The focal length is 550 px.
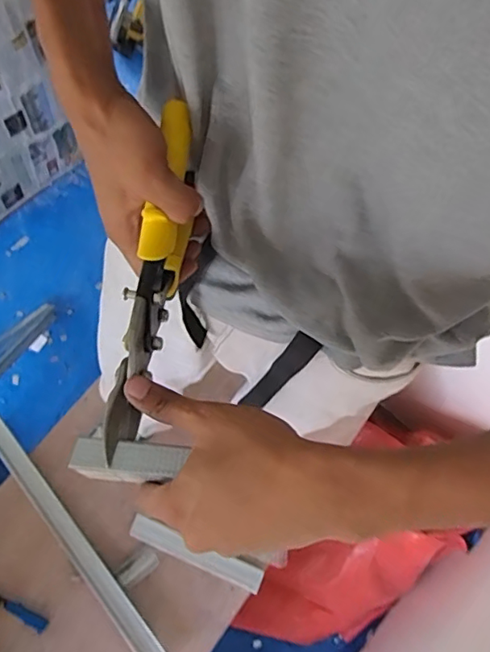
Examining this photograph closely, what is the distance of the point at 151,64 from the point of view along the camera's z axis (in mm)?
407

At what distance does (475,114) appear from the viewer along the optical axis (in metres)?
0.24

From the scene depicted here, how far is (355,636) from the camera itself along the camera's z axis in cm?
177.3

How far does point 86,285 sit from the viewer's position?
2.34 meters

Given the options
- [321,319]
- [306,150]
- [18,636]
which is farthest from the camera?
[18,636]

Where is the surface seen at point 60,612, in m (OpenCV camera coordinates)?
(-0.403, 0.624, 1.186)

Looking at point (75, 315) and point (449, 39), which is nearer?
point (449, 39)

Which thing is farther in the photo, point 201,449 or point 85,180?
point 85,180

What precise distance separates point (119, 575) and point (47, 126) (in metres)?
1.81

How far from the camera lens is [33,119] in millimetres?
2160

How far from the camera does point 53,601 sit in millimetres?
1197

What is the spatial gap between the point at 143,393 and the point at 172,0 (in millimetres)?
218

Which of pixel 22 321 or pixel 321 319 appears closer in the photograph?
pixel 321 319

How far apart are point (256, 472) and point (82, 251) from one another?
2290 millimetres

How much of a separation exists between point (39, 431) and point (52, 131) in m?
1.25

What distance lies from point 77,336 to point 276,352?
1.86 m

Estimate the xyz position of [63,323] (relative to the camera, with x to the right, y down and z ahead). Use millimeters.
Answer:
(-759, -12, 2267)

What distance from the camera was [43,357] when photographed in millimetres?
2182

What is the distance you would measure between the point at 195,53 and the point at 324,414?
442mm

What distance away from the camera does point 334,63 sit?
0.28 m

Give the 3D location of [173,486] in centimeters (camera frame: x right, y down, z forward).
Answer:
(-4.1, 9.2, 31.4)

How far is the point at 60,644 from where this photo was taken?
1.16 meters

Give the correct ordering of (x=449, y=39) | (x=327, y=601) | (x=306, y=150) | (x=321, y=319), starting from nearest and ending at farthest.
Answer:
(x=449, y=39) → (x=306, y=150) → (x=321, y=319) → (x=327, y=601)
